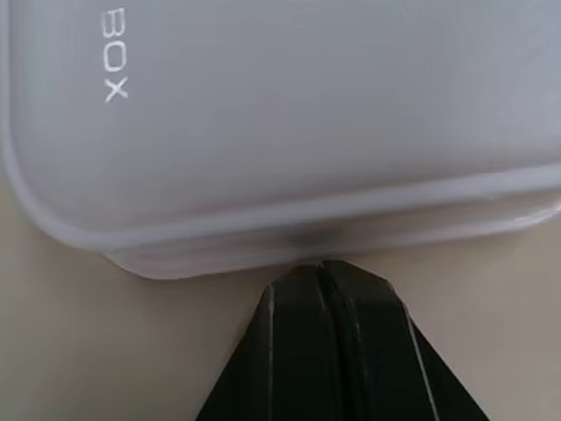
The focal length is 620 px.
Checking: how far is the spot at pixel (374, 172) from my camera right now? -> About 8.0 centimetres
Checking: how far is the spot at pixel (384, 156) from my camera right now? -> About 8.1 centimetres
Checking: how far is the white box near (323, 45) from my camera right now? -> About 8.7 centimetres
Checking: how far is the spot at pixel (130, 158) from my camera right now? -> About 8.4 centimetres
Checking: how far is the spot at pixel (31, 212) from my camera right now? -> About 8.5 centimetres
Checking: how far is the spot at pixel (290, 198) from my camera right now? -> About 8.1 centimetres
